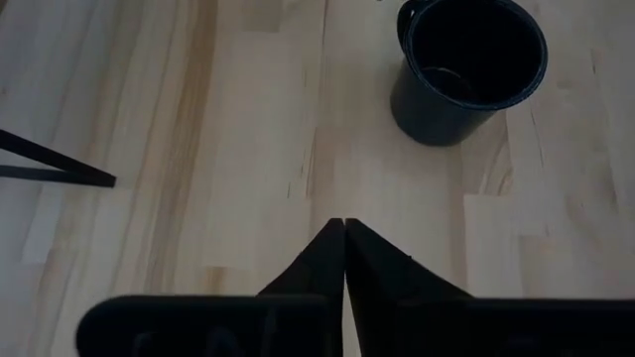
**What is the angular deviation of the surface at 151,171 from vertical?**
About 90 deg

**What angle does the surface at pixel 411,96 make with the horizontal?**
About 85 deg

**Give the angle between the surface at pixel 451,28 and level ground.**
About 89 deg

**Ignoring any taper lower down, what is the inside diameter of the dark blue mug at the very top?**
About 9 cm

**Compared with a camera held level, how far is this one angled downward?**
About 74 deg

